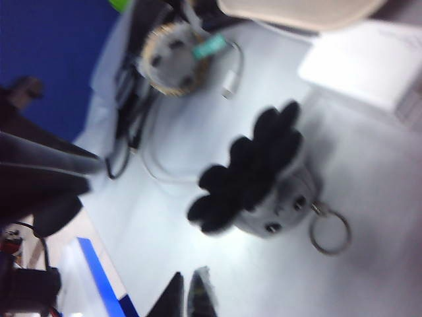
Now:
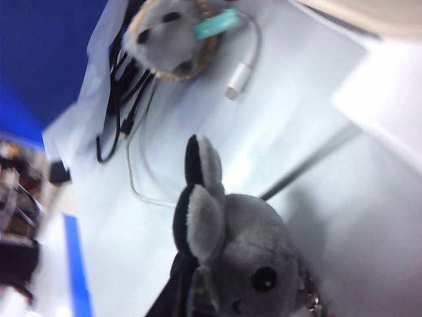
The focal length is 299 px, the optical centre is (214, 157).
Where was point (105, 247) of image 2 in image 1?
[131, 241]
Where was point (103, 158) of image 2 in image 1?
[115, 174]
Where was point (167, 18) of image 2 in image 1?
[173, 46]
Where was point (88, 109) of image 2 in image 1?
[100, 132]
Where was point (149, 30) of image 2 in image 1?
[160, 56]
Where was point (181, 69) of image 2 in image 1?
[185, 84]
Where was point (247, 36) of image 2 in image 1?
[232, 54]
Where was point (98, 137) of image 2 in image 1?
[107, 158]
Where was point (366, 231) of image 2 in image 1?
[332, 151]
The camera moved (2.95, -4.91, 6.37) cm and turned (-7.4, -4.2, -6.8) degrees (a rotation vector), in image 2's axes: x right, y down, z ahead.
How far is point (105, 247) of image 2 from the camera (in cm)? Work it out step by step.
Same point in image 1: (131, 241)
Lens distortion: small
Without the rotation = (131, 241) rotated by (7.4, 4.2, 6.8) degrees = (149, 191)
Shift in y = 191 - 247 = -56 px
Pixels from centre = 191 - 157 = 34 px
Depth = (focal length * move down - pixels from centre * move ahead) / shift = (299 * (-4.91) - 34 * 6.37) / (-56) = (-1468.09 - 216.58) / (-56) = -1684.67 / (-56) = 30.1 cm
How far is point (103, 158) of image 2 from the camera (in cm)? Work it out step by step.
Same point in image 1: (115, 174)
Lens distortion: small
Without the rotation = (115, 174) rotated by (7.4, 4.2, 6.8) degrees = (139, 125)
Shift in x = 139 - 103 = 36 px
Pixels from centre = 139 - 214 = -75 px
Depth = (focal length * move right - pixels from centre * move ahead) / shift = (299 * 2.95 - (-75) * 6.37) / 36 = (882.05 - (-477.75)) / 36 = 1359.8 / 36 = 37.8 cm
